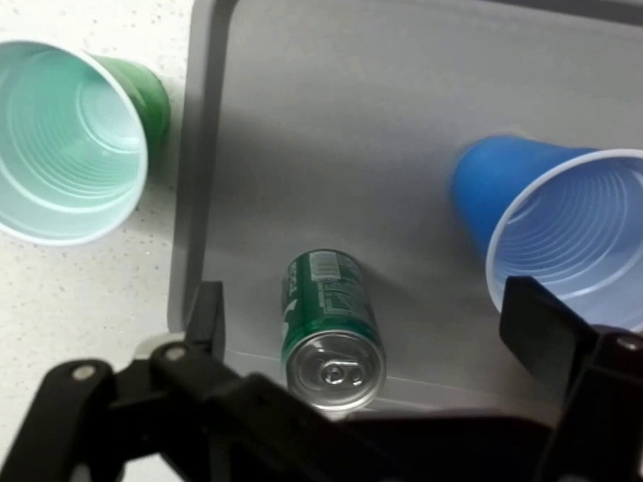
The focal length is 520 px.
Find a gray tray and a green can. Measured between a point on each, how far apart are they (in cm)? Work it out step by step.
Gray tray: at (350, 83), depth ~ 31.4 cm
Green can: at (335, 368), depth ~ 27.1 cm
Gap across the image ~ 16.4 cm
Depth gap = 31.4 - 27.1 = 4.3 cm
Straight-line distance = sqrt(gap across the image**2 + depth gap**2) = sqrt(16.4**2 + 4.3**2) = 17.0 cm
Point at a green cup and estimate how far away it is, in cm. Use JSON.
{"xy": [51, 113], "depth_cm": 29.6}
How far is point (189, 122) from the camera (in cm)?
31.6
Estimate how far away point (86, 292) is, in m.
0.387
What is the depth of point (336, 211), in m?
0.347
